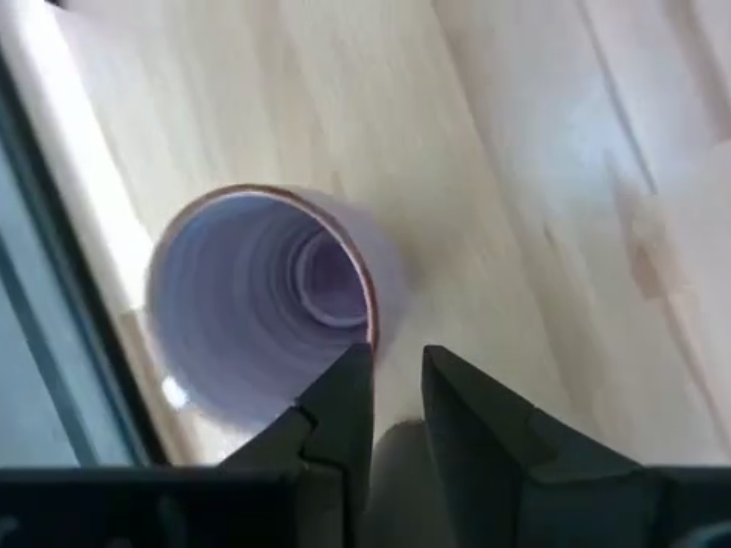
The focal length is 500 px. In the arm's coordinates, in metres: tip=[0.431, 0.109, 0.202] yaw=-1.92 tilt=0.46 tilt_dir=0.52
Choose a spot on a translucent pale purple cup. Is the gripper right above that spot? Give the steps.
Translucent pale purple cup: at (276, 288)
Where the gripper would land: (479, 300)
Offset right in the image: about -0.091 m
Offset up in the image: about 0.008 m
Image right, in the arm's axes = (cos(yaw), sin(yaw)) = (cos(-1.92), sin(-1.92)) = (-0.342, -0.940)
Image up, in the arm's axes = (-sin(yaw), cos(yaw)) = (0.940, -0.342)
Move = offset right * image right + offset up * image up = -0.091 * (-0.342, -0.940) + 0.008 * (0.940, -0.342) = (0.039, 0.083) m
Goal = tip + move = (0.431, 0.109) + (0.039, 0.083) = (0.470, 0.192) m
Distance to move = sqrt(0.039^2 + 0.083^2) = 0.092 m
Lined up (within 0.02 m)? 0.092 >= 0.02, so no
